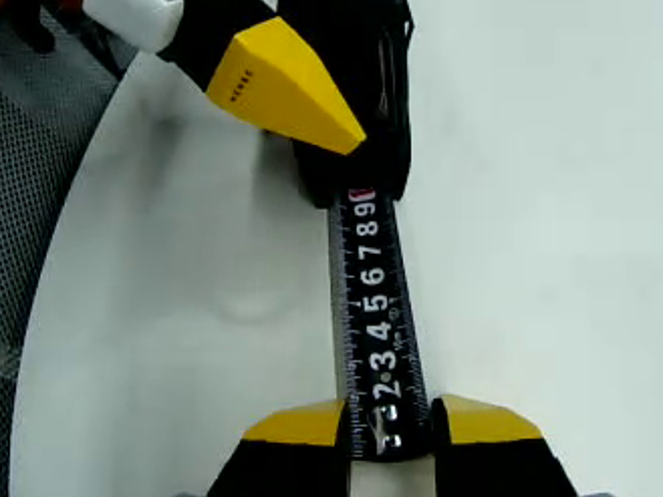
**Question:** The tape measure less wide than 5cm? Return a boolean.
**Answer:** true

